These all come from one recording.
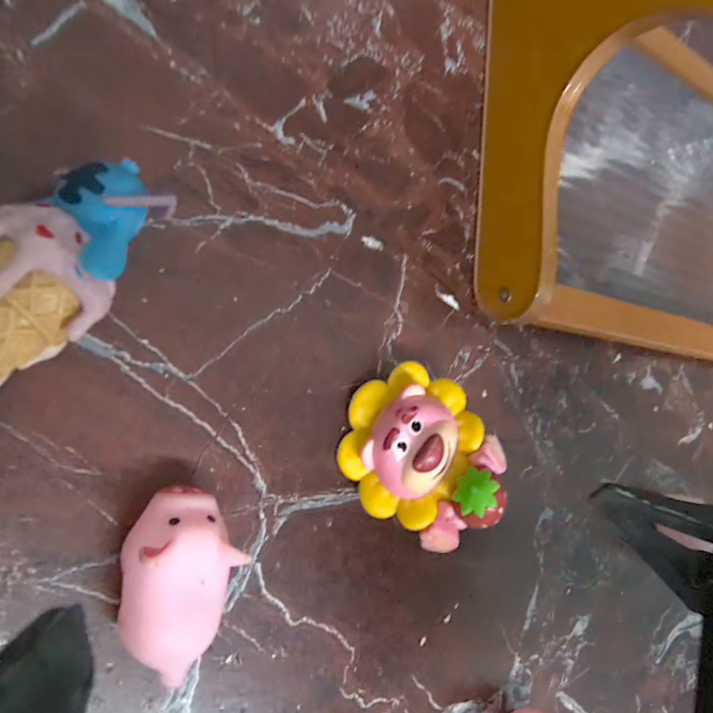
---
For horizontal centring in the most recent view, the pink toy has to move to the right.
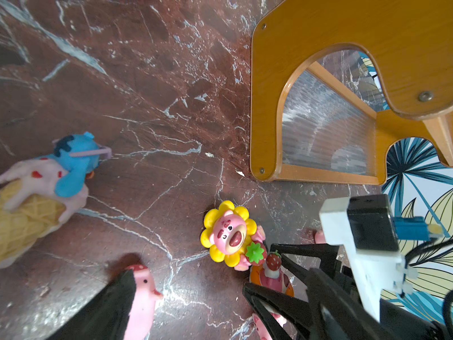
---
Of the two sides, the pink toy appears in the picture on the left.
